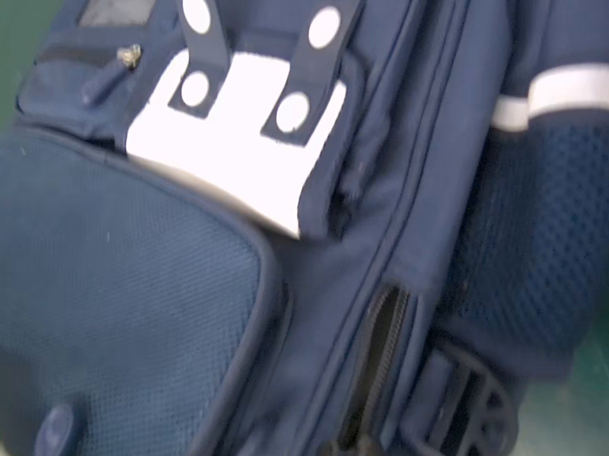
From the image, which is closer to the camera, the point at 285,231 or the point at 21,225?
the point at 285,231

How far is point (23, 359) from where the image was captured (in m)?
0.155

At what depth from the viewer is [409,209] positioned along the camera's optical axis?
0.380 feet

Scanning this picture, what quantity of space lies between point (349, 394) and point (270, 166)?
7.3 cm

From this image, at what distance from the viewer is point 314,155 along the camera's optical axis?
129 millimetres

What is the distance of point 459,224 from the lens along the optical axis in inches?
4.42

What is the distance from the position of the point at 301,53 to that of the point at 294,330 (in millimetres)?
90

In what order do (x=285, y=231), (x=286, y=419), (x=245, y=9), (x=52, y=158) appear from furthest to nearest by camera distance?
(x=52, y=158) > (x=245, y=9) > (x=285, y=231) > (x=286, y=419)

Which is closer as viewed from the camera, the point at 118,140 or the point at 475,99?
the point at 475,99

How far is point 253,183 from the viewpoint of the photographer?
0.137m

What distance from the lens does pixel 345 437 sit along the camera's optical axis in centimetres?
9.7

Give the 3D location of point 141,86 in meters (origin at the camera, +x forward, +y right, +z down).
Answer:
(0.189, -0.073, -0.061)

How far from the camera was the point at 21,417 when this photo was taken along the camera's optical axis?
0.142 m

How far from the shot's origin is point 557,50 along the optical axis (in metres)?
0.103

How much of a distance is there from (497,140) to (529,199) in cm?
2.1

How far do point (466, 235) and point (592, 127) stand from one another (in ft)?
0.140

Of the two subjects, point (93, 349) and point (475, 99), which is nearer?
point (475, 99)

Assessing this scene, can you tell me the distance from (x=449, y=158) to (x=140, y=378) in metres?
0.114

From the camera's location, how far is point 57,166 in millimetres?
194

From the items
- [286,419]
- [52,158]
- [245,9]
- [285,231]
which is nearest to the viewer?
[286,419]

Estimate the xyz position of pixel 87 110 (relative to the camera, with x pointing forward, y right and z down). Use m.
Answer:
(0.210, -0.107, -0.055)

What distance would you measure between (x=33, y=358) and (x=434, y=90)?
0.166m

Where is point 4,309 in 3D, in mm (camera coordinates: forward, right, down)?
(172, -121, 32)
